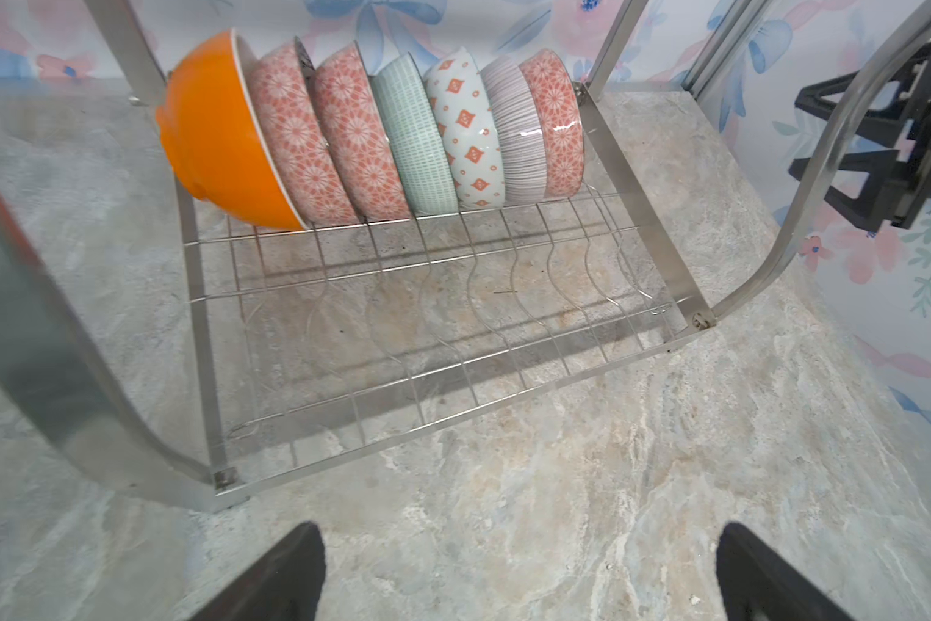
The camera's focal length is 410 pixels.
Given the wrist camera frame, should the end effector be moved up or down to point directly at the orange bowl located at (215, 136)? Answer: up
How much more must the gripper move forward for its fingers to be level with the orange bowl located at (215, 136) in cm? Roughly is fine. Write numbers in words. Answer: nineteen centimetres
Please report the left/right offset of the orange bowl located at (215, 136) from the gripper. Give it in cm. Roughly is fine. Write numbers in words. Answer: left seventeen centimetres
